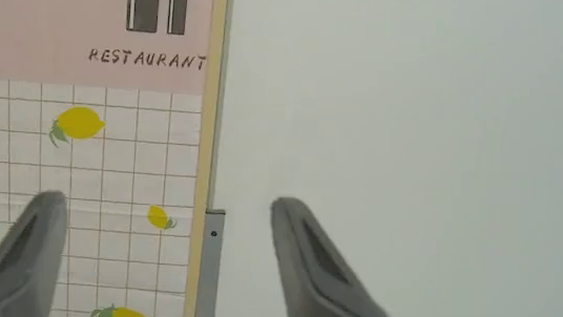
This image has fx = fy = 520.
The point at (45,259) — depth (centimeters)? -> 8.5 centimeters
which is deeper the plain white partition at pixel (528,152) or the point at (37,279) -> The plain white partition at pixel (528,152)
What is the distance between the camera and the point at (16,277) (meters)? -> 0.075 meters
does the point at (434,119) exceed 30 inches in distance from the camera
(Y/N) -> Y
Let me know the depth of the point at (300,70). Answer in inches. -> 38.7 inches
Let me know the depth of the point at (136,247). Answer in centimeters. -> 80.3 centimeters
